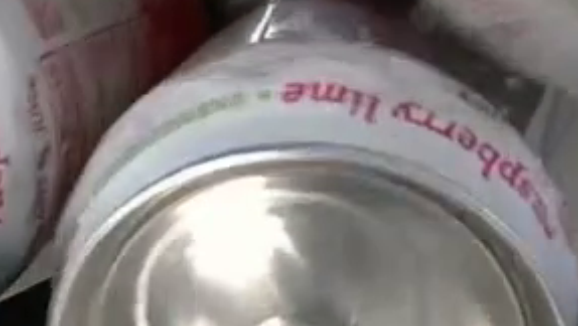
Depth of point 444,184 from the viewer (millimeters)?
~67 millimeters
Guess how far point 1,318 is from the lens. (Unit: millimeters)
~78 millimeters
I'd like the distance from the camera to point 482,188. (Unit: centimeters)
~6.9 centimeters
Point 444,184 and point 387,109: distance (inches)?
~0.4 inches
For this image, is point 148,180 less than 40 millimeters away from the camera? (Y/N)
N
